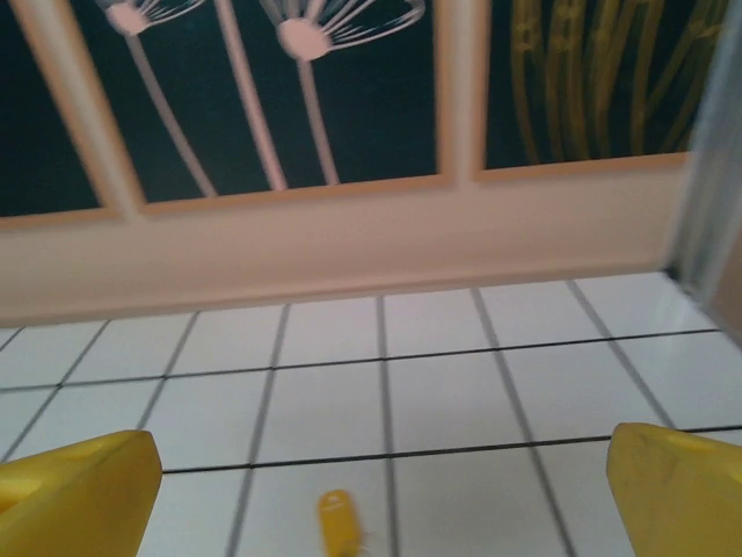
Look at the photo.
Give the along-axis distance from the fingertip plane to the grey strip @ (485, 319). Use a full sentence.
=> In the gripper's forward direction, the gap from the tips to the grey strip @ (485, 319) measures 0.310 m.
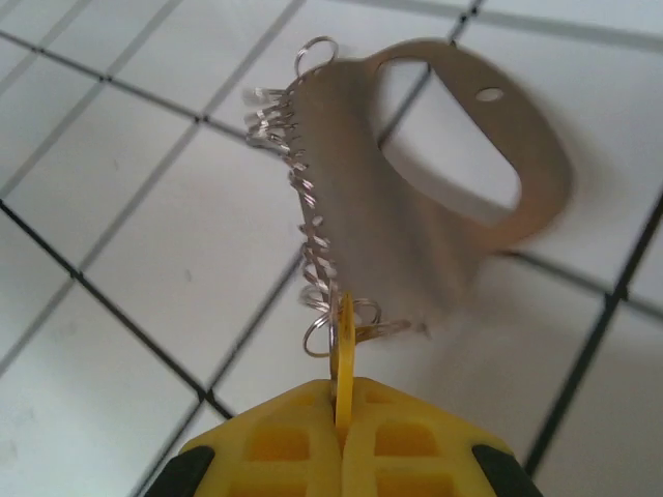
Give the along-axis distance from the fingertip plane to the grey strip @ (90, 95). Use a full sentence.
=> In the gripper's forward direction, the gap from the tips to the grey strip @ (90, 95) measures 0.210 m.
